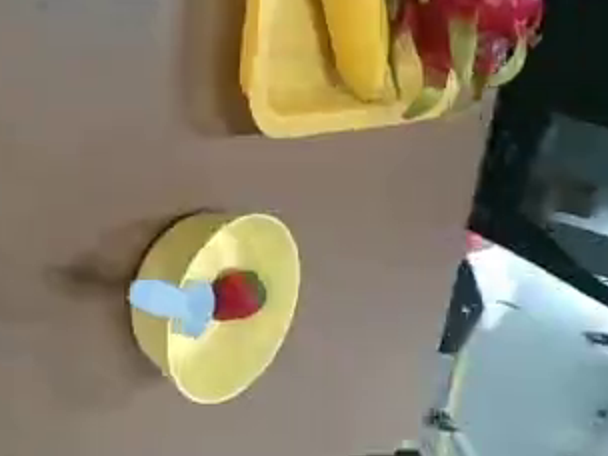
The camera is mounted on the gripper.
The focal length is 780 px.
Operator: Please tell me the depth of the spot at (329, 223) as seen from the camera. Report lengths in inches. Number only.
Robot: 23.8
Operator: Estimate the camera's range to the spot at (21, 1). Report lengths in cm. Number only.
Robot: 34.2
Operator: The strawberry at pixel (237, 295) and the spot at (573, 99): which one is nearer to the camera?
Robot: strawberry at pixel (237, 295)
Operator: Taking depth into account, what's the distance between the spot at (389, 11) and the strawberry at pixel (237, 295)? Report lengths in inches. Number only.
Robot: 8.6
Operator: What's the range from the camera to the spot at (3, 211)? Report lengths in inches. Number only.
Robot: 14.4
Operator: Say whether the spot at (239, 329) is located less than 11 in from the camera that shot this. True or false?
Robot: False.
